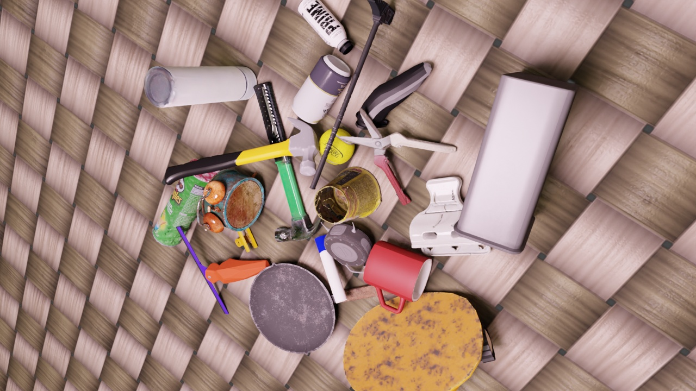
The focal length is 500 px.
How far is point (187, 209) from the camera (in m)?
1.071
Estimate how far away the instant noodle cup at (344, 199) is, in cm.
90.2
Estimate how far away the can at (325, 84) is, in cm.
89.2
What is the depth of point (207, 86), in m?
0.861
